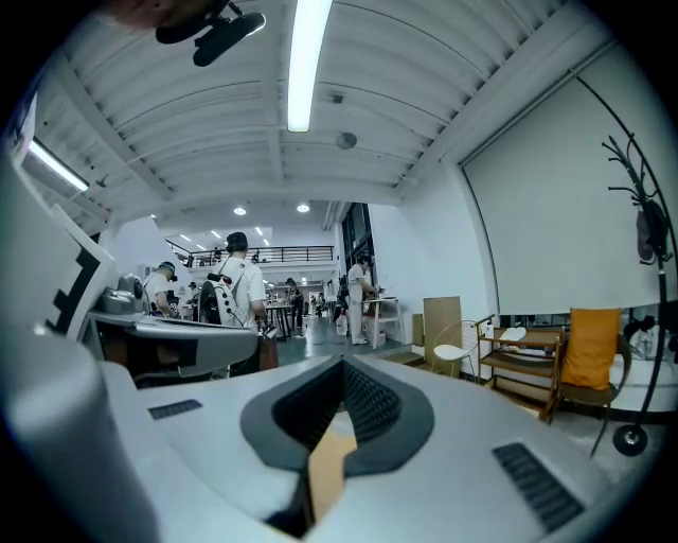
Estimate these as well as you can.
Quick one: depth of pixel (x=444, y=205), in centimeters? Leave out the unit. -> 171
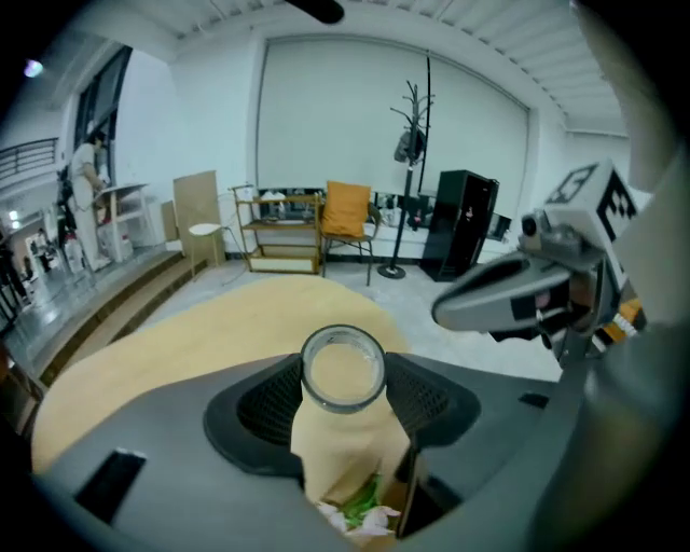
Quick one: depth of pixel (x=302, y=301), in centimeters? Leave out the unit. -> 43
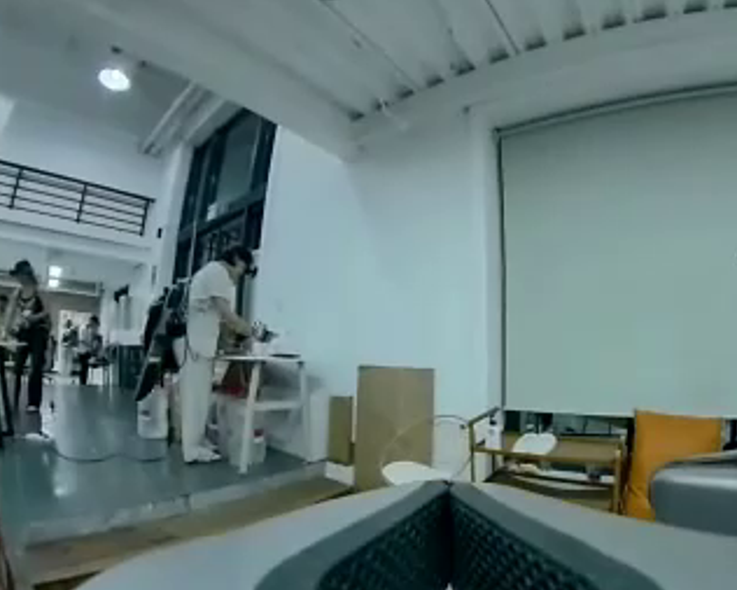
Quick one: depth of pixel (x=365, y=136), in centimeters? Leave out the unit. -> 267
